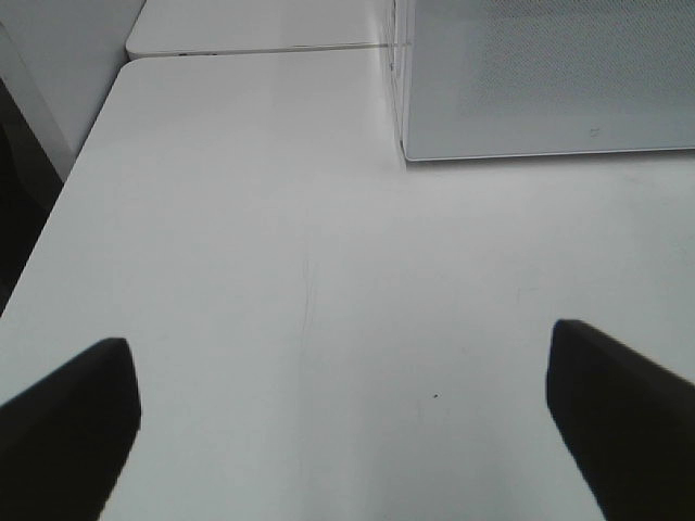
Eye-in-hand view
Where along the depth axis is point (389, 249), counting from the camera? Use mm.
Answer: about 476mm
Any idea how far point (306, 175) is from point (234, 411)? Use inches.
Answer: about 9.9in
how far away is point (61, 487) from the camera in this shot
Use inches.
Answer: about 3.6in
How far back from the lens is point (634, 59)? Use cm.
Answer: about 45.1cm
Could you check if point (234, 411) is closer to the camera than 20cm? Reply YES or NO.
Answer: NO
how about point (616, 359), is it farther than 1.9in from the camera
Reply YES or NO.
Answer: YES
